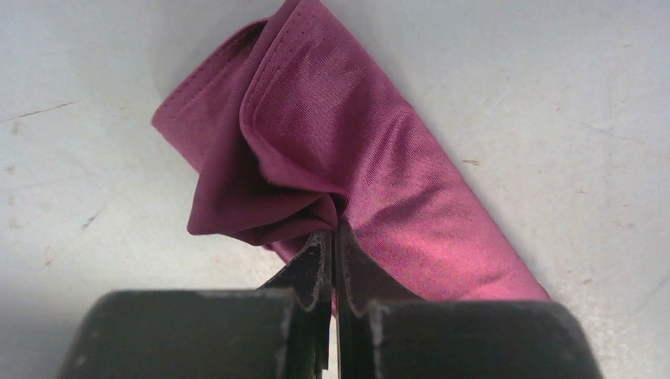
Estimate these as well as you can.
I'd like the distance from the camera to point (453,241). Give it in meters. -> 0.152 meters
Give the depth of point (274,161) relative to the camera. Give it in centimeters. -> 12.9 centimeters
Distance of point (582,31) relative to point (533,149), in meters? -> 0.048 meters
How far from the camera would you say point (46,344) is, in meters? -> 0.178 meters
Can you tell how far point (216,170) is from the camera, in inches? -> 4.9 inches
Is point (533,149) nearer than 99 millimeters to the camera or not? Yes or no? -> no
